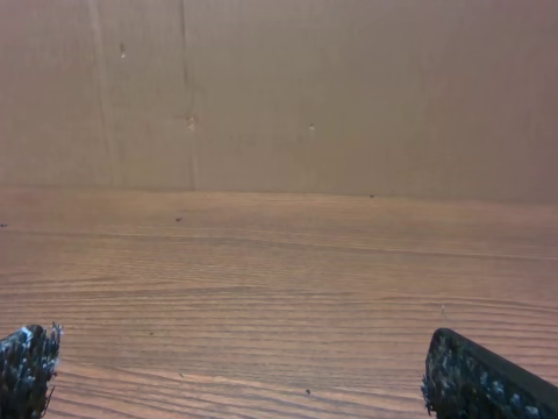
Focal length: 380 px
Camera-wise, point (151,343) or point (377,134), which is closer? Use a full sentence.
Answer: Between point (377,134) and point (151,343), the nearer to the camera turns out to be point (151,343).
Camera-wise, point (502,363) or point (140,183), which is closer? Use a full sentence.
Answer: Between point (140,183) and point (502,363), the nearer to the camera turns out to be point (502,363).
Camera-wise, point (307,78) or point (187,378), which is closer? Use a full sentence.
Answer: Between point (187,378) and point (307,78), the nearer to the camera turns out to be point (187,378).
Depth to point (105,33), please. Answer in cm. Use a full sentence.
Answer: From the lens, point (105,33) is about 54.6 cm away.
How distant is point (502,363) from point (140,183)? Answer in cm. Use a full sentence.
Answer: The direct distance between point (140,183) and point (502,363) works out to 64.2 cm.
